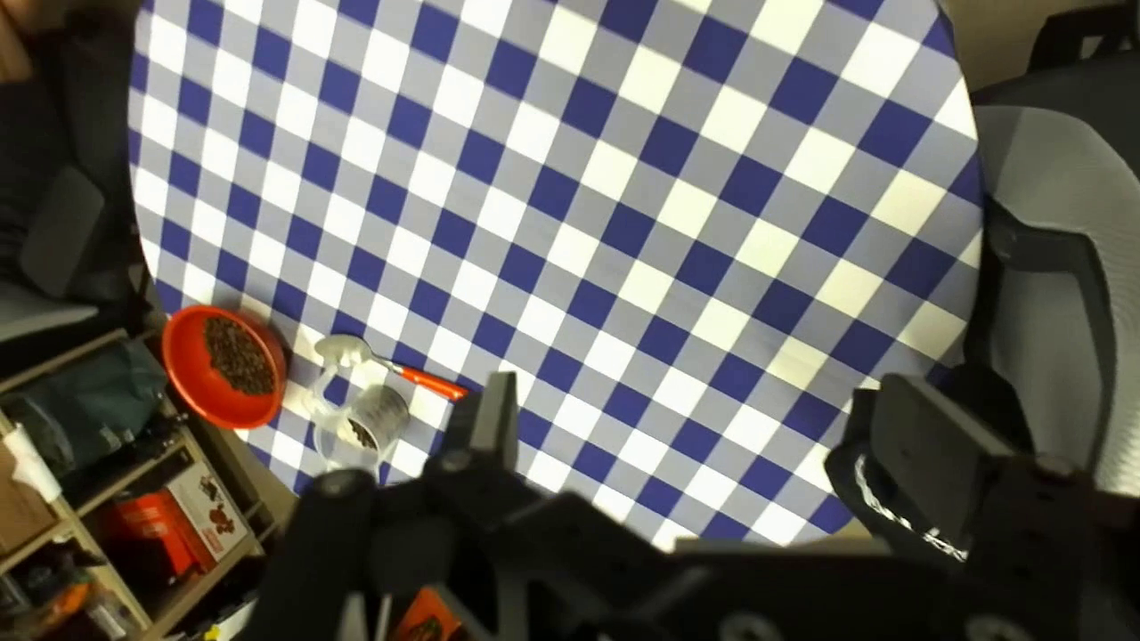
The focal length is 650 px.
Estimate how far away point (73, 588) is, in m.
1.681
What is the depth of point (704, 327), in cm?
66.3
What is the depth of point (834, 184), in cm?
57.6
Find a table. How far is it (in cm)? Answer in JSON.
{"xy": [641, 259], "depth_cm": 65.7}
